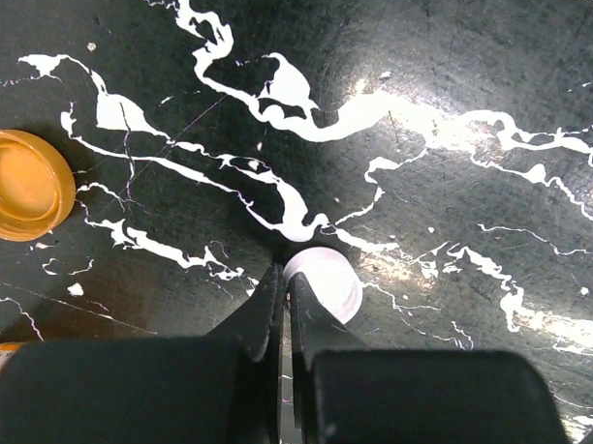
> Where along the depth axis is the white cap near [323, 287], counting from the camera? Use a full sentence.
Relative to the camera, the white cap near [323, 287] sits at a depth of 15.5 centimeters.
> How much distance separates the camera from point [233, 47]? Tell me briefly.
By my estimate, point [233, 47] is 12.9 centimeters from the camera.
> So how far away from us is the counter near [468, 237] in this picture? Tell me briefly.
The scene depth at the counter near [468, 237] is 15.1 centimeters.
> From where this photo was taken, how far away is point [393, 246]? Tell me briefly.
Point [393, 246] appears at a camera distance of 15.3 centimeters.
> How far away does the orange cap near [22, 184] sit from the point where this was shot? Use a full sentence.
In this image, the depth of the orange cap near [22, 184] is roughly 14.5 centimeters.
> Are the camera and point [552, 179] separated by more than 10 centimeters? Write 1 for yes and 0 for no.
1
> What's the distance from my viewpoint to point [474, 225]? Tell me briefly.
The photo places point [474, 225] at a depth of 15.0 centimeters.
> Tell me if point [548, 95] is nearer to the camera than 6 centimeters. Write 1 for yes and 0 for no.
0
